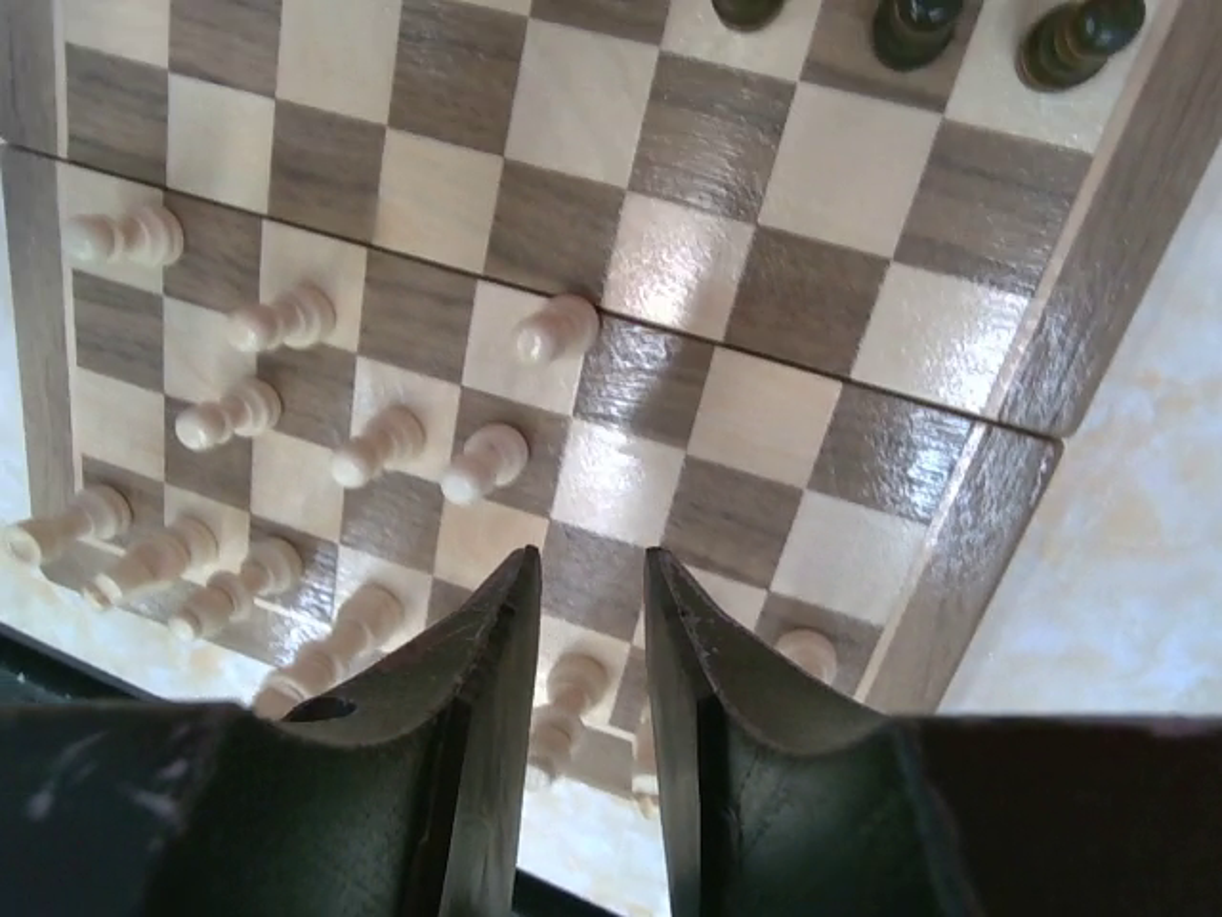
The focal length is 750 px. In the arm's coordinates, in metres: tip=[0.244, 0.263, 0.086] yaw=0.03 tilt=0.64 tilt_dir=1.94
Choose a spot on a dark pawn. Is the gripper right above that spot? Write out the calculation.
Dark pawn: at (1072, 42)
Where the gripper would land: (639, 492)
Offset right in the image ≈ 0.079 m
Offset up in the image ≈ 0.097 m
Image right, in the arm's axes = (cos(yaw), sin(yaw)) = (cos(0.03), sin(0.03)) = (1.000, 0.030)
Image up, in the arm's axes = (-sin(yaw), cos(yaw)) = (-0.030, 1.000)
Move = offset right · image right + offset up · image up = 0.079 · (1.000, 0.030) + 0.097 · (-0.030, 1.000) = (0.076, 0.099) m
Target = tip + move = (0.244, 0.263) + (0.076, 0.099) = (0.320, 0.362) m
Distance to move = √(0.076² + 0.099²) = 0.125 m
Lined up (within 0.02 m)? 0.125 ≥ 0.02, so no
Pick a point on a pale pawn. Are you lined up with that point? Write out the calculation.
Pale pawn: at (493, 457)
Where the gripper would land: (639, 492)
Offset right in the image ≈ -0.034 m
Offset up in the image ≈ 0.011 m
Image right, in the arm's axes = (cos(yaw), sin(yaw)) = (cos(0.03), sin(0.03)) = (1.000, 0.030)
Image up, in the arm's axes = (-sin(yaw), cos(yaw)) = (-0.030, 1.000)
Move = offset right · image right + offset up · image up = -0.034 · (1.000, 0.030) + 0.011 · (-0.030, 1.000) = (-0.034, 0.010) m
Target = tip + move = (0.244, 0.263) + (-0.034, 0.010) = (0.210, 0.273) m
Distance to move = √((-0.034)² + 0.010²) = 0.035 m
Lined up (within 0.02 m)? 0.035 ≥ 0.02, so no
